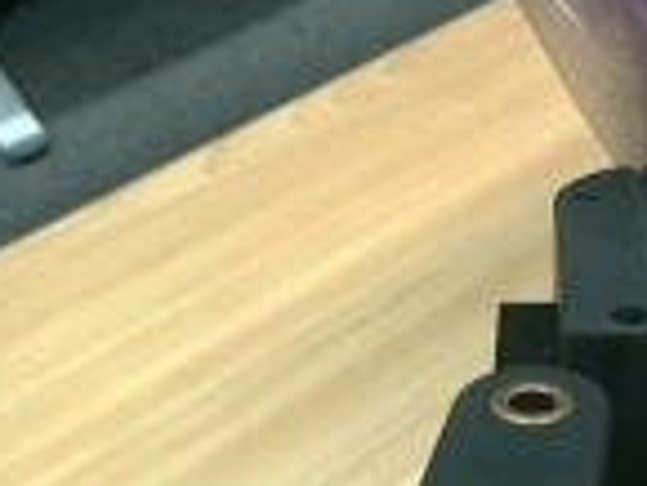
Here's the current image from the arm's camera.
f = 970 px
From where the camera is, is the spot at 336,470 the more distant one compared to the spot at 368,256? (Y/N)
N

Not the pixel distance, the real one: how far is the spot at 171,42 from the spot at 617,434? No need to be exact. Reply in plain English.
Around 1.79 m, point to point.

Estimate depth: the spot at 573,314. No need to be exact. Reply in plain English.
The spot at 573,314 sits about 0.08 m away.

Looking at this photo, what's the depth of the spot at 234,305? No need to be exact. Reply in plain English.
I'd say 0.35 m.

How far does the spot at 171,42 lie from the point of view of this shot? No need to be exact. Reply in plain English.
Depth: 1.81 m.

